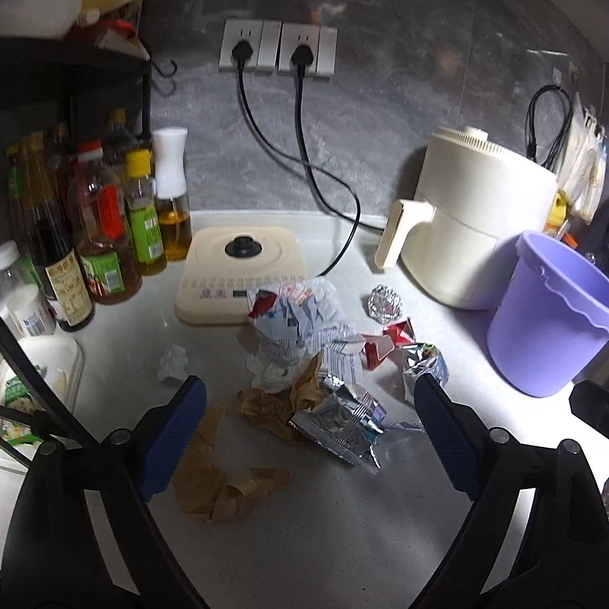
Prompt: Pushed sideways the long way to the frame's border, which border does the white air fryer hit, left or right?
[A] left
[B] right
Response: A

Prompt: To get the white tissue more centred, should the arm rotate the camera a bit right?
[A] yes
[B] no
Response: B

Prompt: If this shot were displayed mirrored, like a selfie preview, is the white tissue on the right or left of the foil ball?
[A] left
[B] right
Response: B

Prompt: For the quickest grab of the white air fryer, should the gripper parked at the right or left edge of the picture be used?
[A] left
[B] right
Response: B

